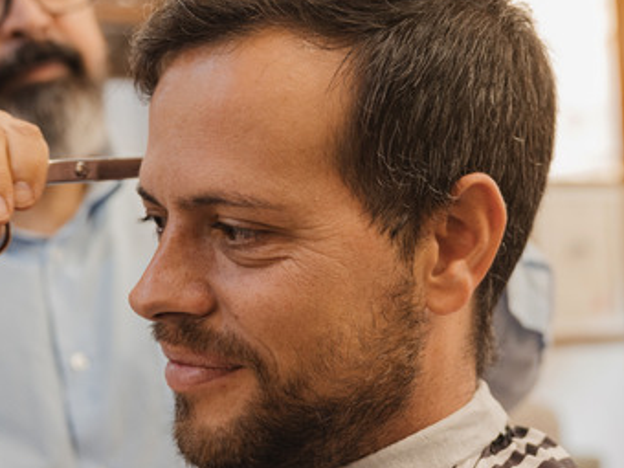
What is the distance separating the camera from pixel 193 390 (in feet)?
3.32

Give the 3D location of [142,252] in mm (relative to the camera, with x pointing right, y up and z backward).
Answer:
(-220, -24, -1546)

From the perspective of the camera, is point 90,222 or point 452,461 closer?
point 452,461

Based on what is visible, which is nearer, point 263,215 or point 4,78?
point 263,215

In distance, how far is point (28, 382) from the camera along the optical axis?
4.76 ft

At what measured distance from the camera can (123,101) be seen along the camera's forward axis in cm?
173

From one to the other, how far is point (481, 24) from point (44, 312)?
70cm

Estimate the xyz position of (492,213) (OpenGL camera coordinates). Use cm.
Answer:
(15, 2, -104)

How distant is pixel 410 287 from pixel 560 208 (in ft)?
10.0

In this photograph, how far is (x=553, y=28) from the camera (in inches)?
173

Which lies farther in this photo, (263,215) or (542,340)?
(542,340)

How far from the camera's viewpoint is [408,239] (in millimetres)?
1018

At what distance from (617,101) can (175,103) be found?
3.51m

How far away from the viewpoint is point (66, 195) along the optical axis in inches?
61.2

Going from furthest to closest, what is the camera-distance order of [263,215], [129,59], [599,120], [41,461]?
[599,120]
[41,461]
[129,59]
[263,215]

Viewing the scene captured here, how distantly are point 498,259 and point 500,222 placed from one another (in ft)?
0.26

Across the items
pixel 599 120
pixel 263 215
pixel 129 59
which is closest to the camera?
pixel 263 215

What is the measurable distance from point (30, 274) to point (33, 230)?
0.06 m

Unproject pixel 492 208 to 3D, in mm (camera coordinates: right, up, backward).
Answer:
(154, 22, -1038)

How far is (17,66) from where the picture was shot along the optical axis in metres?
1.46

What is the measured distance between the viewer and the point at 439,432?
1074 mm

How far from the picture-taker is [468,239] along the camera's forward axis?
1.05 m

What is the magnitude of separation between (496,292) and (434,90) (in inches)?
9.5
